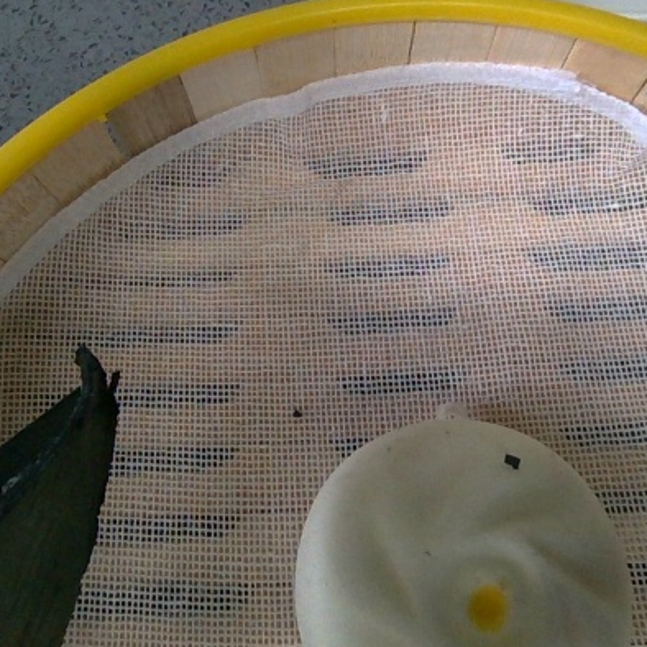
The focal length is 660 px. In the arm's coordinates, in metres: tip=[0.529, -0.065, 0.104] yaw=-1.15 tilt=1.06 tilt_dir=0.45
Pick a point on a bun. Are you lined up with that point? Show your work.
Bun: at (463, 550)
Where the gripper would land if lowered straight down: (376, 429)
Gap right in the image ≈ 0.012 m
Gap up in the image ≈ -0.020 m
Image right, in the arm's axes = (cos(yaw), sin(yaw)) = (cos(-1.15), sin(-1.15)) = (0.408, -0.913)
Image up, in the arm's axes = (-sin(yaw), cos(yaw)) = (0.913, 0.408)
Move = gap right × image right + gap up × image up = 0.012 × (0.408, -0.913) + (-0.020) × (0.913, 0.408) = (-0.013, -0.019) m
Goal = tip + move = (0.529, -0.065) + (-0.013, -0.019) = (0.516, -0.084) m
Length of the move = √((-0.013)² + (-0.019)²) = 0.023 m
Lined up (within 0.02 m)? 0.023 ≥ 0.02, so no
